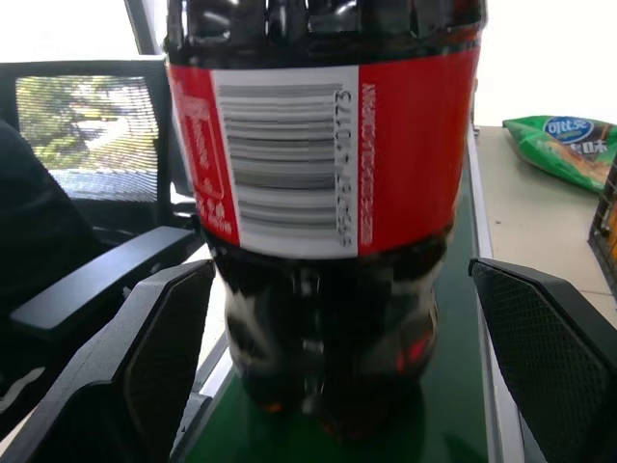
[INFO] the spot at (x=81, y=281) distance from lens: 44.1 centimeters.
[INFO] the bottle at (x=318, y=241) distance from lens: 7.0 centimeters.
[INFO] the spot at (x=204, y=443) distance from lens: 10.9 centimeters.
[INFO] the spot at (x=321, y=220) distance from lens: 6.8 centimeters.
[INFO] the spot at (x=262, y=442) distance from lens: 10.7 centimeters.
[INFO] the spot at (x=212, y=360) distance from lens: 13.7 centimeters.
